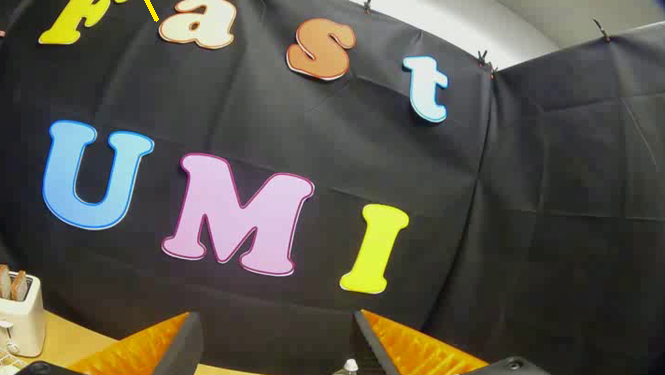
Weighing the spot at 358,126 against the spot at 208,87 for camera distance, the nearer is the spot at 208,87.
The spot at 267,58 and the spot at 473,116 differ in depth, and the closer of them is the spot at 267,58.
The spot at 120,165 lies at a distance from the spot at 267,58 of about 518 millimetres.
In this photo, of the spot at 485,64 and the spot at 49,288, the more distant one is the spot at 485,64.
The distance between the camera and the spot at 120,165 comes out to 634 millimetres.
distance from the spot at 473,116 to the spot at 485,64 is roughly 302 millimetres
